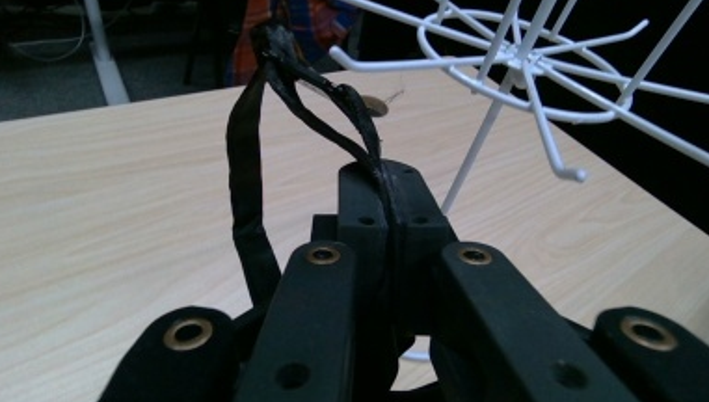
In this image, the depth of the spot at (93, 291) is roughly 28.4 cm.
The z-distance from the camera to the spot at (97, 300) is 27.9 cm.
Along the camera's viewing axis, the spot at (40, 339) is 25.4 cm out.
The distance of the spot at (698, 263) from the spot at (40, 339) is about 60.1 cm.
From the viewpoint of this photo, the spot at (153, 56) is 183.6 cm away.
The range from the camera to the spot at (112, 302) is 28.1 cm.
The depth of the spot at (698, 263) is 43.8 cm.
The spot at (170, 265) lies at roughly 31.0 cm from the camera.
